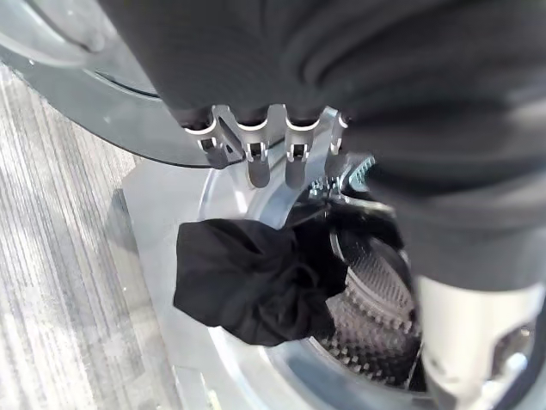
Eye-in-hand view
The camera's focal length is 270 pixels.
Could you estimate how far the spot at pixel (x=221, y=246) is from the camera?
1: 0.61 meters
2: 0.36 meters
2
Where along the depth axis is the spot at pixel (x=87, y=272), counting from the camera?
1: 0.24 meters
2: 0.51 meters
2
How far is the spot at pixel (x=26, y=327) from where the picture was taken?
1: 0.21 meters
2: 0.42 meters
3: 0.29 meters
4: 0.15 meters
2
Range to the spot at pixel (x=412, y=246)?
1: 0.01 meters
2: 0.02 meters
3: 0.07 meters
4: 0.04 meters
3
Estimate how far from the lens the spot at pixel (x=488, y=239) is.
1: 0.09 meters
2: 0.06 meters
2
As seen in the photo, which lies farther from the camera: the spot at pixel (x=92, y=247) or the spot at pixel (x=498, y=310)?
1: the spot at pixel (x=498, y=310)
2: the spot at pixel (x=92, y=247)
2
